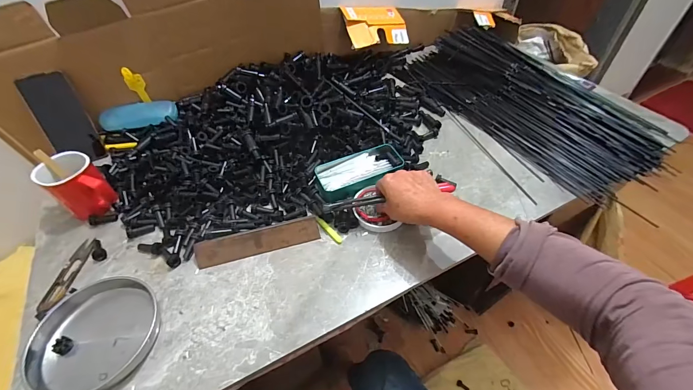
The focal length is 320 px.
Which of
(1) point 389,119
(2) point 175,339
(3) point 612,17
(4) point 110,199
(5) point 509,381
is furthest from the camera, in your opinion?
(3) point 612,17

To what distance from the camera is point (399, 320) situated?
120.7 centimetres

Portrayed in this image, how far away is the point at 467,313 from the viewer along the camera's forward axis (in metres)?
1.280

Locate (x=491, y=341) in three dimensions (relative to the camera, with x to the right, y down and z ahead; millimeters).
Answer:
(558, 564, 1226)

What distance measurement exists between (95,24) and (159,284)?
50.2cm

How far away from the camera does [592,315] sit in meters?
0.273

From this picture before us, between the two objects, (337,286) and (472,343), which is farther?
(472,343)

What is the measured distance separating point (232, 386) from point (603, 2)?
2290 mm

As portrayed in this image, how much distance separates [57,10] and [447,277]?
1297 millimetres

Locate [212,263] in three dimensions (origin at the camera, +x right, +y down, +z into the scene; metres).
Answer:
(-0.199, 0.101, 0.479)

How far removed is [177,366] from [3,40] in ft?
2.139

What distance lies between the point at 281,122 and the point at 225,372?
41.7 cm

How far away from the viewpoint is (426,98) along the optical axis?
0.750m

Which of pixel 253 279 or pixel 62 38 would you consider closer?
pixel 253 279

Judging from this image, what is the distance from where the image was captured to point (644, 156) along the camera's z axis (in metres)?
0.565

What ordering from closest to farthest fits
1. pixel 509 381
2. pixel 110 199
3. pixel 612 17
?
pixel 110 199 < pixel 509 381 < pixel 612 17

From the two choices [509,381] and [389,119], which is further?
[509,381]

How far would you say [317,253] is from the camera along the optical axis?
0.488 metres

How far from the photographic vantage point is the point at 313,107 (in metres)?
0.644

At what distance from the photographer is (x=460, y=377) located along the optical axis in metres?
1.065

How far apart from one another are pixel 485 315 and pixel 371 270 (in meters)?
0.991

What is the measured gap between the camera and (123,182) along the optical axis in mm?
590

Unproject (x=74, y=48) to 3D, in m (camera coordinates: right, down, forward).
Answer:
(-0.511, -0.275, 0.603)
